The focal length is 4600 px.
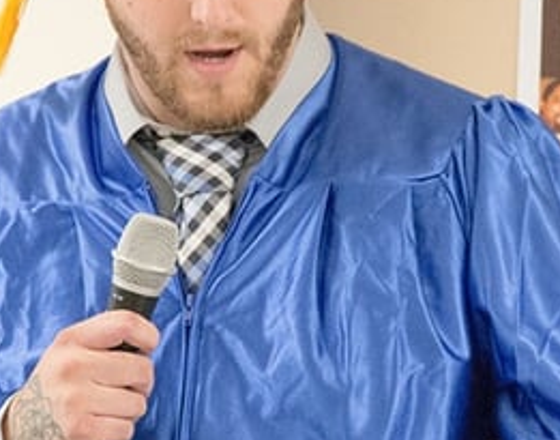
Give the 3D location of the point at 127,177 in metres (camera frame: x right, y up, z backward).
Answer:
(-0.14, 0.04, -4.24)

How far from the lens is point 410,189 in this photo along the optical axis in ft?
13.6

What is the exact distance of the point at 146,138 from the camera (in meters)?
4.27

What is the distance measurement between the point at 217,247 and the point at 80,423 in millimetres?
533

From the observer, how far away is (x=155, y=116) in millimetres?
4259

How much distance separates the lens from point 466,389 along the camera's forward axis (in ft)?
13.2

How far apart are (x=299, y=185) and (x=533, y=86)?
2.16 m

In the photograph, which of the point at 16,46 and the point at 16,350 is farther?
the point at 16,46

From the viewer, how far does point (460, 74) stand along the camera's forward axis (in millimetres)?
6337

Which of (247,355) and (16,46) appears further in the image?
(16,46)

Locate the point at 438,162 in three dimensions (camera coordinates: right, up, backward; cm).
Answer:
(14, 5, -417)

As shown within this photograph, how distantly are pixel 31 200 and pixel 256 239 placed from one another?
30cm

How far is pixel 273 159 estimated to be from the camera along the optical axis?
4175mm

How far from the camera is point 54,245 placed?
4.24 meters

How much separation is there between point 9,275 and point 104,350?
687 mm

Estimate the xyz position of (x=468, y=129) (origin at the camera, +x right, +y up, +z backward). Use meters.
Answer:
(0.17, 0.08, -4.22)

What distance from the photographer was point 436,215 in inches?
162

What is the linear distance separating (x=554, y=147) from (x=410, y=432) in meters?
0.37

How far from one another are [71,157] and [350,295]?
388 millimetres

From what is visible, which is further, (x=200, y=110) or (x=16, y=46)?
(x=16, y=46)

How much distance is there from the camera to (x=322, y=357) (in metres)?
4.03
